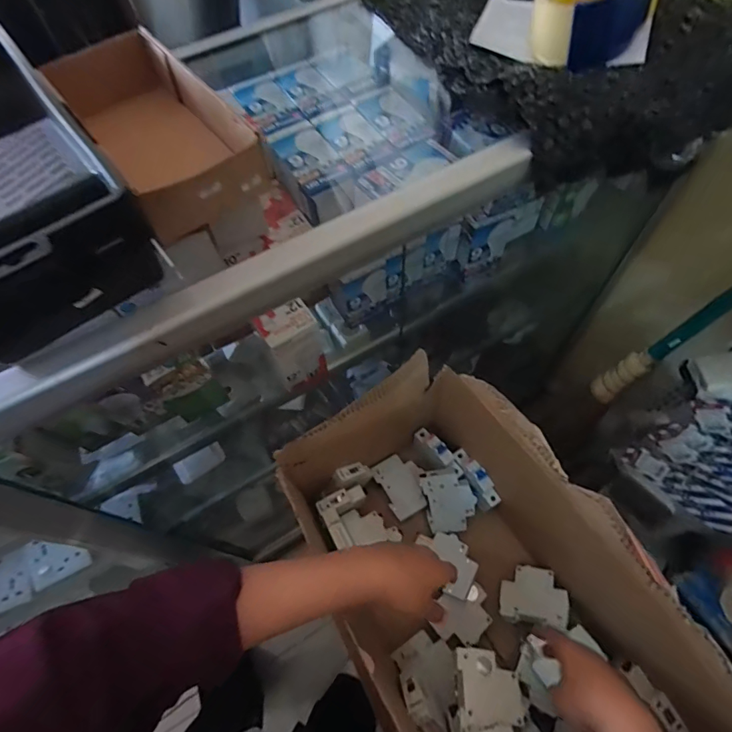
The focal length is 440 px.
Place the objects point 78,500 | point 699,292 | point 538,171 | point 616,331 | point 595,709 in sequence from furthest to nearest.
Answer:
point 616,331, point 699,292, point 78,500, point 538,171, point 595,709

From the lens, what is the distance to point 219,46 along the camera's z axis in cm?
57.8

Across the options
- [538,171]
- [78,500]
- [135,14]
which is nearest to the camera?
[538,171]

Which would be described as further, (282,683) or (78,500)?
(282,683)

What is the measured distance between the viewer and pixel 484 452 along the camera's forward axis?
60.5cm

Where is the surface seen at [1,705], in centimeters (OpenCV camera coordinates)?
(-18.5, 17.3, 22.3)

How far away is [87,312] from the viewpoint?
1.093 ft

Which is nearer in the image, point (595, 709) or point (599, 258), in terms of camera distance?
point (595, 709)

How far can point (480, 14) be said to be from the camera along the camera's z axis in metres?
0.506

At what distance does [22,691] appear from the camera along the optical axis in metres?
0.233

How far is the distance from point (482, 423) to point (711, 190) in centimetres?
57.8

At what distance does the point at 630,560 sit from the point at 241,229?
501 millimetres

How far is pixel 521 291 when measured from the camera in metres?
1.010

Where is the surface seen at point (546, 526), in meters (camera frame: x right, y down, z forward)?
(0.236, 0.209, 0.573)

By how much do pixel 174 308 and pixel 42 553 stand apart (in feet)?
1.977

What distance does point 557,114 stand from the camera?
41.4 cm

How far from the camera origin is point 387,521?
606mm

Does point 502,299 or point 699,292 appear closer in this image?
point 699,292

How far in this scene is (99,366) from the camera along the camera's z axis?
339 mm

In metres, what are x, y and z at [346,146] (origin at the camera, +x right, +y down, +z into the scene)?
(-0.024, -0.269, 0.535)

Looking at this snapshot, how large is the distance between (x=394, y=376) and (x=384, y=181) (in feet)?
0.739

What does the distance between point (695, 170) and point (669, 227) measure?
0.337 feet

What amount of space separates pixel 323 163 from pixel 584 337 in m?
0.786
